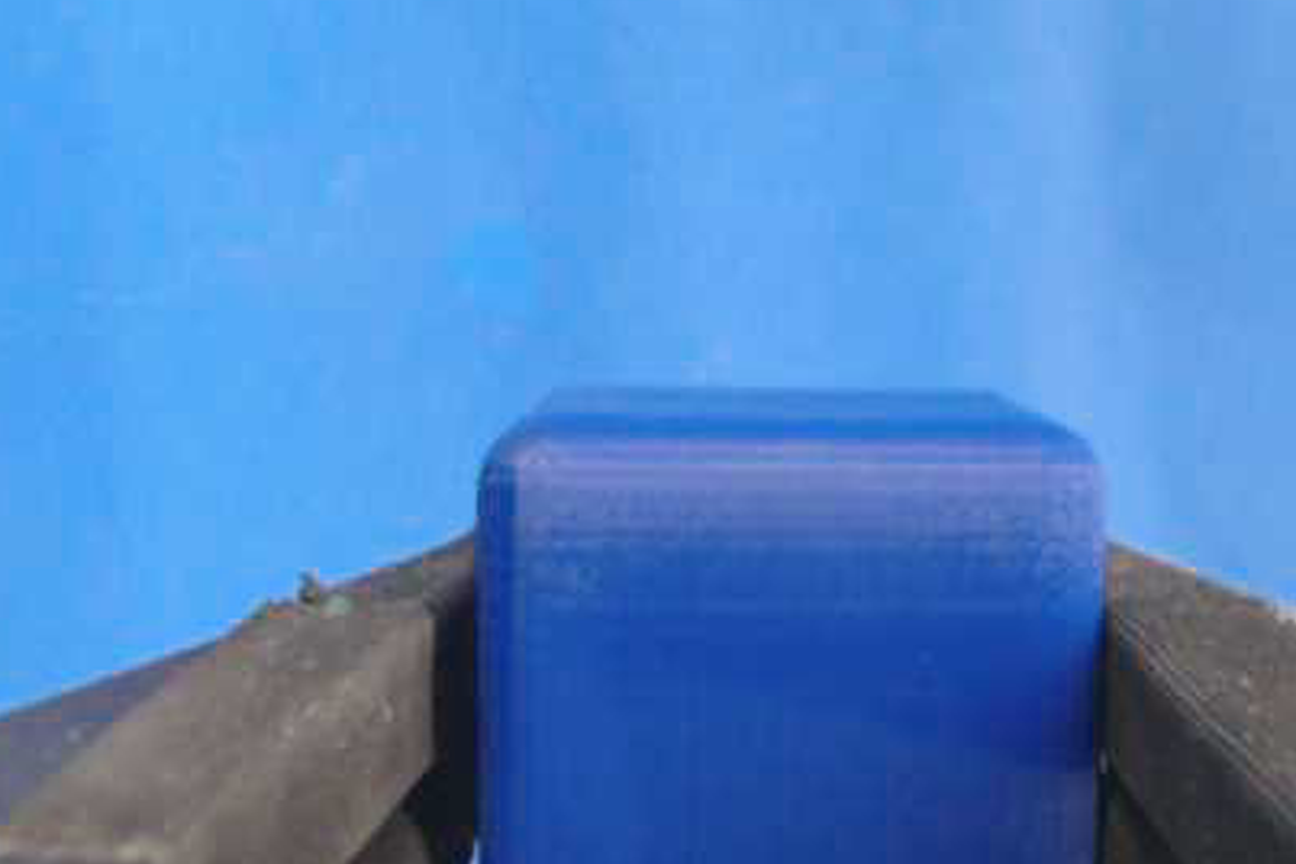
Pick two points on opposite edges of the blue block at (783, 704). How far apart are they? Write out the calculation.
Real size: about 3.9 cm
Edges: (478, 704), (1094, 704)
Size in pixels = 1094 - 478 = 616 px
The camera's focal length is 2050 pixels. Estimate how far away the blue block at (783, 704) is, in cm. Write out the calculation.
Depth = focal length * real size / size in pixels = 2050 * 3.9 / 616 = 13.0 cm
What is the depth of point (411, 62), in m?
0.264
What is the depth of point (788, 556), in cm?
12.7
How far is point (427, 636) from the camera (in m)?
0.132
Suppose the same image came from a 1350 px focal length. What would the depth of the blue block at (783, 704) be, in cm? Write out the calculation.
Depth = focal length * real size / size in pixels = 1350 * 3.9 / 616 = 8.5 cm
